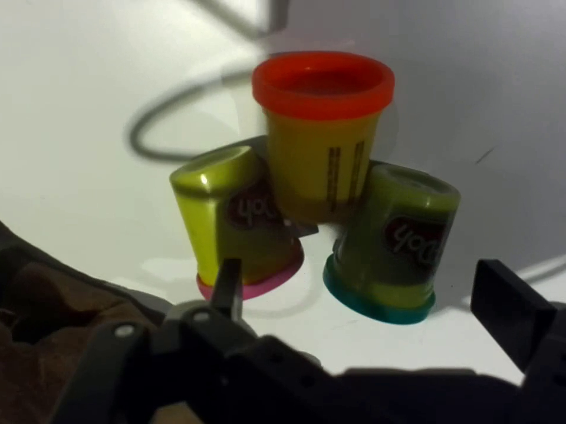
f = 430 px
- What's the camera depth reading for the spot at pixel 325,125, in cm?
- Looks like 14.6 cm.
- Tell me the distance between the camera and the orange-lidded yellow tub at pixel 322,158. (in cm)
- Its depth is about 15.6 cm.
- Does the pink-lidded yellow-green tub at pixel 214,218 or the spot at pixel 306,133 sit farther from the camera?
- The pink-lidded yellow-green tub at pixel 214,218 is deeper.
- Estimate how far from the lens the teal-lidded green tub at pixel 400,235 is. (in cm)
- I'd estimate 17.2 cm.
